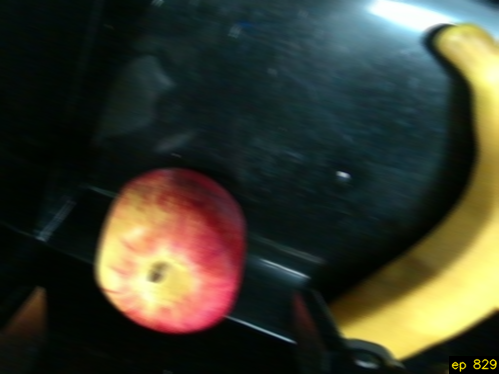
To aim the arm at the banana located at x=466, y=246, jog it 14 centimeters to the right and 2 centimeters up.
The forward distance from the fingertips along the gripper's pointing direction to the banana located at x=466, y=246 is 3 centimeters.
